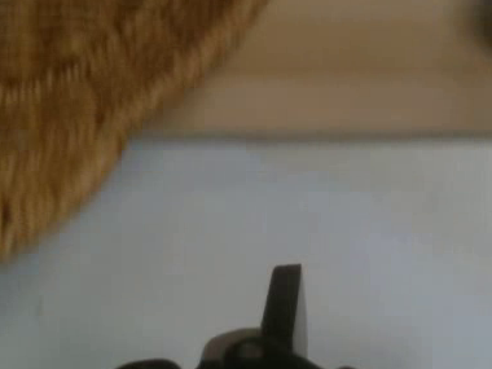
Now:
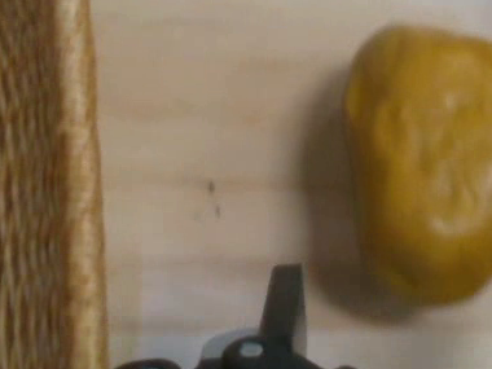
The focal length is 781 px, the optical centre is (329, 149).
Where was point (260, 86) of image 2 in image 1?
out of view
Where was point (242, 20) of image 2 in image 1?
out of view
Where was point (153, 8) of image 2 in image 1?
out of view
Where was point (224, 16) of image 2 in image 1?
out of view
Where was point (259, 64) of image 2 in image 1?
out of view
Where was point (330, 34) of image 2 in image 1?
out of view
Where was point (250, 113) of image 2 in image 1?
out of view
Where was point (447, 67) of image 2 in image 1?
out of view
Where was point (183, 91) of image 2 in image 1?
out of view
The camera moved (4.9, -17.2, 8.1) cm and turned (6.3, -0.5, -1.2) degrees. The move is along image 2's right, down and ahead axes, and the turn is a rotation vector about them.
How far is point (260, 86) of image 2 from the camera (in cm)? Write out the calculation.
In image 1: out of view, so can't triangulate
Depth ≈ 28.5 cm
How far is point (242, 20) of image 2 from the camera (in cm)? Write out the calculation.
In image 1: out of view, so can't triangulate
Depth ≈ 29.2 cm
